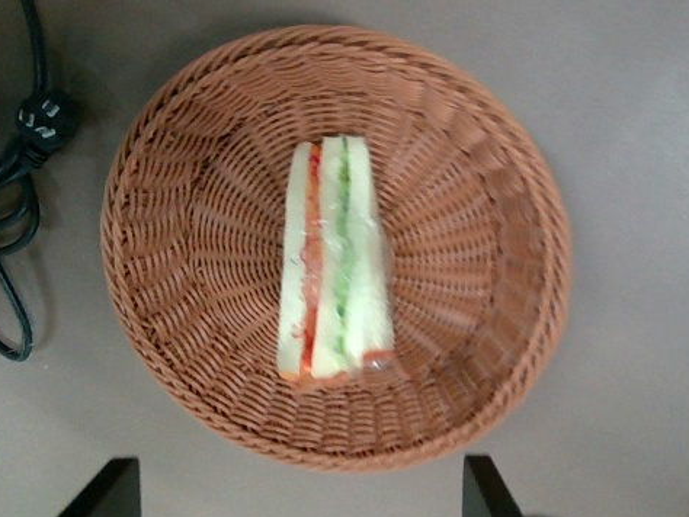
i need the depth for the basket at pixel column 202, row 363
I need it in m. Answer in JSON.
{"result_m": 0.412}
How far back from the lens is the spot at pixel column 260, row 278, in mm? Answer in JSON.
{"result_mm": 403}
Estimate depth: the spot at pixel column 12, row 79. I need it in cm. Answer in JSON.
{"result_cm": 39.9}
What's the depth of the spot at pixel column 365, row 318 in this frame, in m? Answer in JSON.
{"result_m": 0.294}
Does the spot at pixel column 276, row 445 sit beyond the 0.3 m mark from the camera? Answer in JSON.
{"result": true}
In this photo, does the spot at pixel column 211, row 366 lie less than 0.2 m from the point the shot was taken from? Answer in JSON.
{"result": false}
